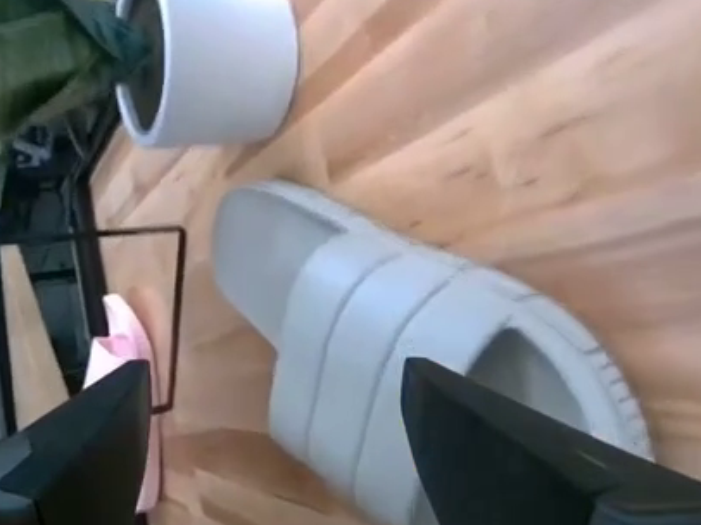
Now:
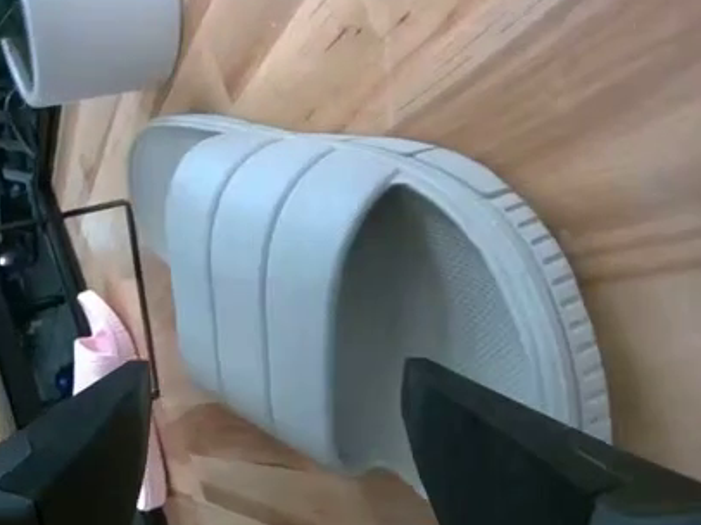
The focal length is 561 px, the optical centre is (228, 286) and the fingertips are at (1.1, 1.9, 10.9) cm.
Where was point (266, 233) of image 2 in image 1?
[393, 336]
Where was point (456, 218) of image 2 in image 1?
[558, 367]
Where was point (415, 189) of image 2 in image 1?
[526, 334]
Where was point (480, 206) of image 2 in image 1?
[578, 360]
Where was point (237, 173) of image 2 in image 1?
[367, 279]
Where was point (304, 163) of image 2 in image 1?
[432, 287]
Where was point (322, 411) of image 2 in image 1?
[410, 494]
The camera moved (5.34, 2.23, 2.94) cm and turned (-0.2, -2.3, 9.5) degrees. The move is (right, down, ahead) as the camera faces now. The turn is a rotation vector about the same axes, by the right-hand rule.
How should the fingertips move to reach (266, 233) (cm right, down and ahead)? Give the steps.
Same point in image 1: (393, 336)
Lens distortion: small
Corrected for the turn = (393, 336) rotated by (0.2, 2.3, -9.5) degrees = (424, 305)
Disparity in x = 424 - 266 = 158 px
Pixels from centre = 424 - 228 = 196 px
Depth = (focal length · move right - pixels from centre · move ahead) / disparity = (561 · 5.34 - 196 · 2.94) / 158 = (2995.74 - 576.24) / 158 = 2419.5 / 158 = 15.3 cm
Right of the camera = (x - centre x) · depth / focal length = (266 - 228) · 15.3 / 561 = 1.0 cm
Down from the camera = (y - centre y) · depth / focal length = (233 - 286) · 15.3 / 561 = -1.4 cm
Offset = (right, down, depth) - fingertips = (1.0, -1.4, 15.3) - (1.1, 1.9, 10.9) = (-0.1, -3.3, 4.4) cm
Would closing now pinch that exact spot? no
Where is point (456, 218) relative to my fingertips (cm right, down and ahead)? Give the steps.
Same point in image 1: (558, 367)
Lens distortion: small
Corrected for the turn = (558, 367) rotated by (0.2, 2.3, -9.5) degrees = (598, 308)
Disparity in x = 598 - 456 = 142 px
Pixels from centre = 598 - 228 = 370 px
Depth = (focal length · move right - pixels from centre · move ahead) / disparity = (561 · 5.34 - 370 · 2.94) / 142 = (2995.74 - 1087.8) / 142 = 1907.94 / 142 = 13.4 cm
Right of the camera = (x - centre x) · depth / focal length = (456 - 228) · 13.4 / 561 = 5.4 cm
Down from the camera = (y - centre y) · depth / focal length = (218 - 286) · 13.4 / 561 = -1.6 cm
Offset = (right, down, depth) - fingertips = (5.4, -1.6, 13.4) - (1.1, 1.9, 10.9) = (4.3, -3.5, 2.5) cm
Would closing now pinch that exact spot? no
